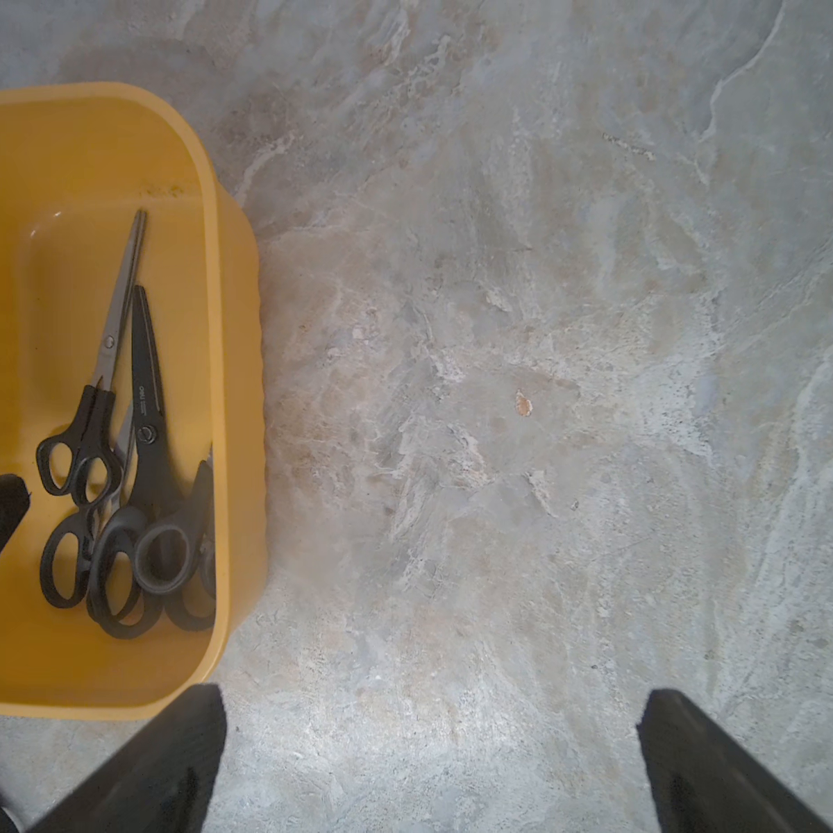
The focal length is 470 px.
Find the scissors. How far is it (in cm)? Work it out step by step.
Pixel: (78, 525)
Opposite edges: (52, 604), (88, 505)
Size in the image = sqrt((88 - 52)**2 + (604 - 505)**2) = 105 px
Physical size ~ 5.9 cm
Depth = focal length * physical size / size in the image = 470 * 5.9 / 105 = 26.4 cm
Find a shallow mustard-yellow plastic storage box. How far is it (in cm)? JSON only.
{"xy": [8, 186], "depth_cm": 23.1}
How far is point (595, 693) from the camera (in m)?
0.243
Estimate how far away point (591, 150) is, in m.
0.234
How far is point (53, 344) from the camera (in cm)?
26.7
